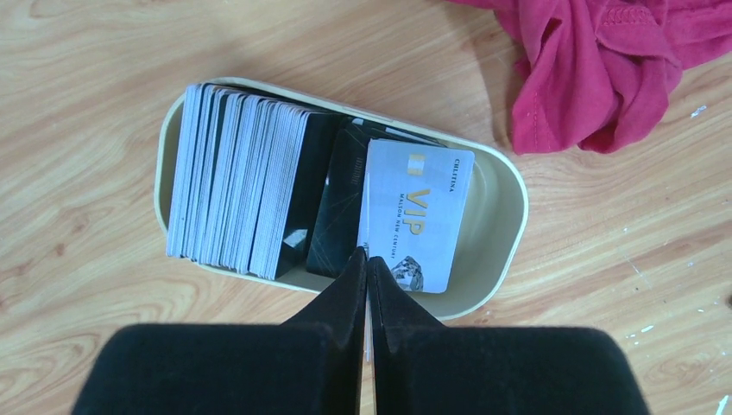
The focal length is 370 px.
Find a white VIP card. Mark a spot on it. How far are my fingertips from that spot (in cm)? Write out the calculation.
Where the fingertips would meet: at (370, 258), depth ≈ 14.9 cm
White VIP card: at (418, 175), depth ≈ 20.0 cm
Forward = object depth - fingertip depth = 20.0 - 14.9 = 5.1 cm
Right of the fingertips ≈ 2.5 cm
Down from the fingertips ≈ -3.8 cm
Distance = √(forward² + right² + down²) = √(5.1² + 2.5² + (-3.8)²) = 6.8 cm
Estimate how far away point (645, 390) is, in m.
0.29
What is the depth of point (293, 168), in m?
0.17
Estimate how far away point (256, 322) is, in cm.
26.3
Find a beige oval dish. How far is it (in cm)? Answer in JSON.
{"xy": [496, 207], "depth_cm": 22.1}
